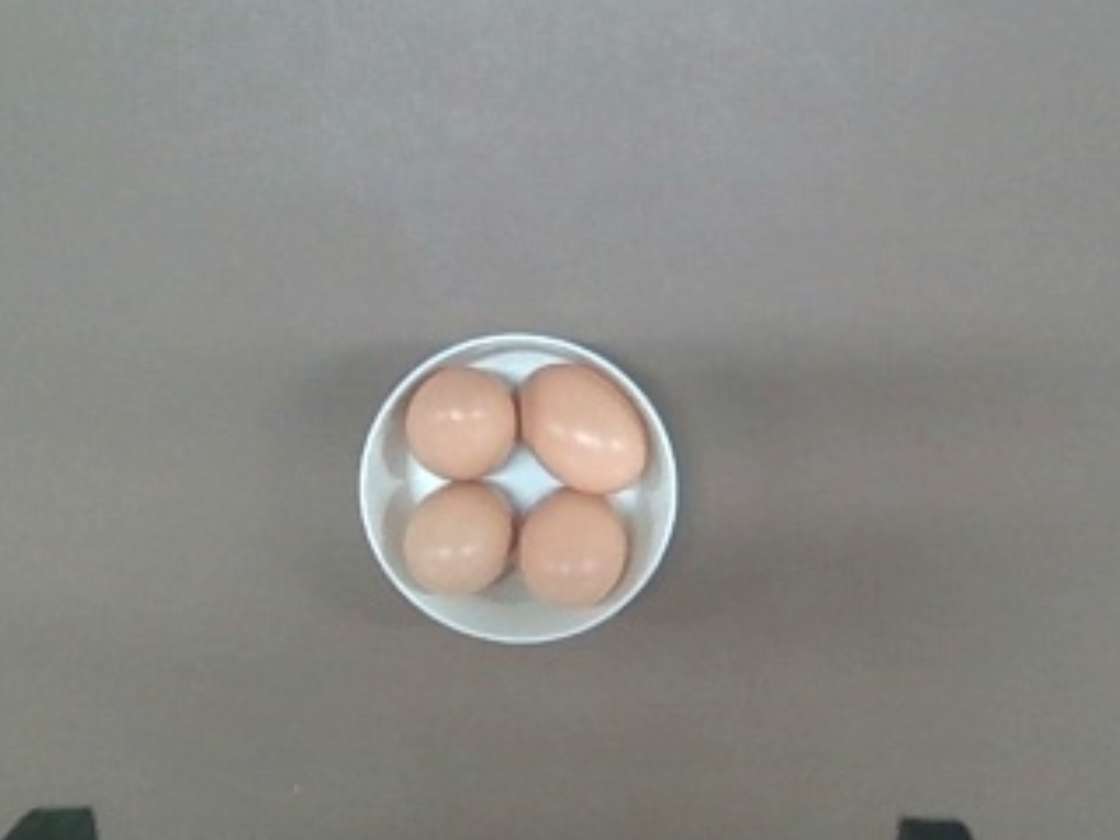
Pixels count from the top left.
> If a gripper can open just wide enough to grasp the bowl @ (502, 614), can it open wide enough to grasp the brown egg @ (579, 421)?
Yes.
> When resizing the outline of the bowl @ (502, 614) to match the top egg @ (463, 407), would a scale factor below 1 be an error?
No.
